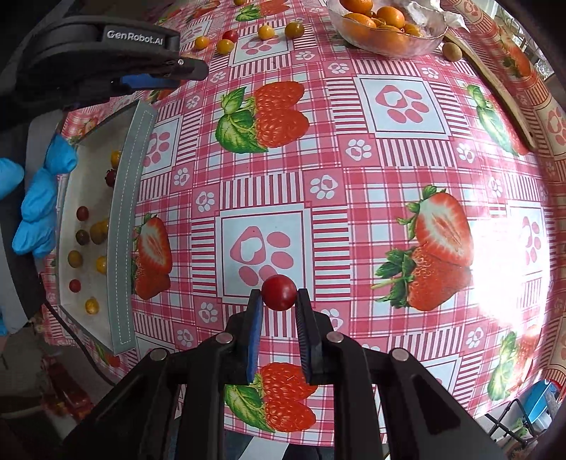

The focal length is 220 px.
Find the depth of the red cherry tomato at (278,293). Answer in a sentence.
I'd say 4 inches.
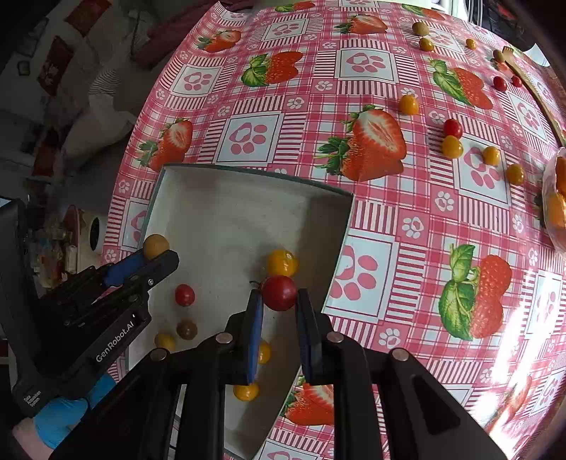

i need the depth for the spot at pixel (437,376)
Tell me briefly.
5 inches.
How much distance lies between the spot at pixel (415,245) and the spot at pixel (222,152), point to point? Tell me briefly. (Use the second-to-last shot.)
Roughly 7 inches in a straight line.
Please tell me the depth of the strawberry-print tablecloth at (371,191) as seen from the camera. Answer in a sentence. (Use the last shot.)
I'd estimate 7 inches.
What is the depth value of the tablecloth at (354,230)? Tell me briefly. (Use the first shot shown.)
Maybe 6 inches.
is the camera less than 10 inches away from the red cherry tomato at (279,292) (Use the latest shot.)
Yes
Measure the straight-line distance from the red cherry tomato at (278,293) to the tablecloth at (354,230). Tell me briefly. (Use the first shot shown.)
roughly 3 inches
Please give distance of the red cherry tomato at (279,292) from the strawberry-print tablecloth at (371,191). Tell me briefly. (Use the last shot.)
roughly 5 inches
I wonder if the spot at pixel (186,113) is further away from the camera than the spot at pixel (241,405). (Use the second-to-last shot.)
Yes
